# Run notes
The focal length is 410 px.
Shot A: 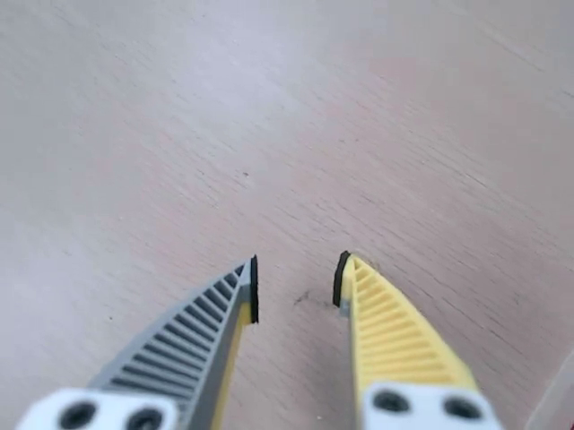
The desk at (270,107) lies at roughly 7 inches from the camera.
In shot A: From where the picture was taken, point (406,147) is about 7 inches away.
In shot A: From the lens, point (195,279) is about 7 inches away.
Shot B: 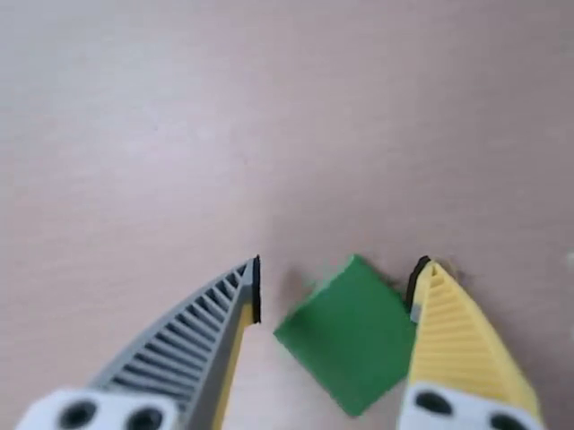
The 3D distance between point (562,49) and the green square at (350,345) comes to 5 inches.
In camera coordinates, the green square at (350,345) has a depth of 5 inches.
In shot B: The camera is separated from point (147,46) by 6 inches.
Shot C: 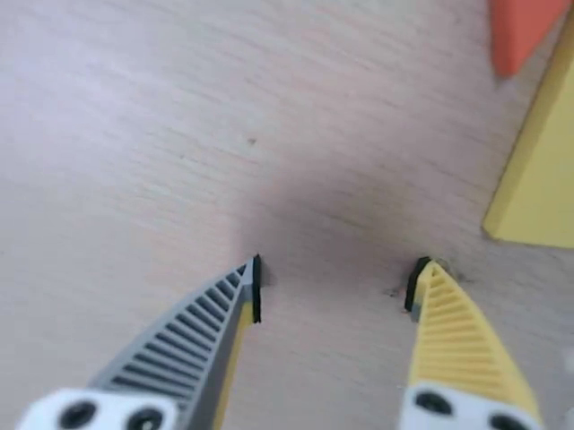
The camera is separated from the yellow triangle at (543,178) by 4 inches.
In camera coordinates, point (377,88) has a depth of 3 inches.
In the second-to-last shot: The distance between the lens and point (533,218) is 5 inches.
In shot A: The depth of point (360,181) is 7 inches.
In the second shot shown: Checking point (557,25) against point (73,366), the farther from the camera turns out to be point (73,366).
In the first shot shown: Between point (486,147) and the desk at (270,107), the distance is 4 inches.
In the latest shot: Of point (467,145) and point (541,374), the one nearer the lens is point (467,145).
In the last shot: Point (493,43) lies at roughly 3 inches from the camera.
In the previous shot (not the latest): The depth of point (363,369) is 5 inches.
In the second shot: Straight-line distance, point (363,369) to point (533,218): 3 inches.
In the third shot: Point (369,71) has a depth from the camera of 3 inches.
